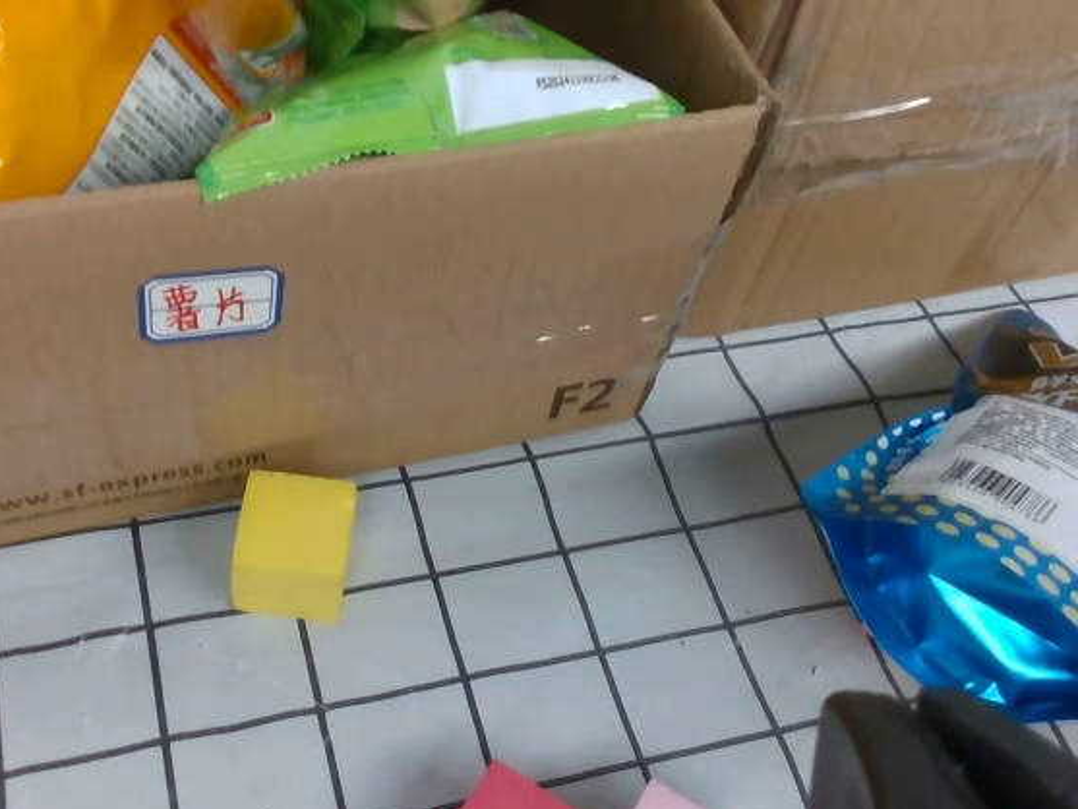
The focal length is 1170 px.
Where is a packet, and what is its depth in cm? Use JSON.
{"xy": [490, 78], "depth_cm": 32.3}
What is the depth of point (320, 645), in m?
0.386
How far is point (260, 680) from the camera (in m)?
0.377
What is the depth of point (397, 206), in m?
0.308
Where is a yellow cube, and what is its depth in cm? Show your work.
Position in the image: (297, 521)
Edge pixels: (284, 615), (301, 476)
Apparent size = √((301 − 284)² + (615 − 476)²) = 140 px
Actual size ≈ 4.6 cm
Distance from the camera = focal length × actual size ÷ apparent size = 1170 × 4.6 ÷ 140 = 38.4 cm
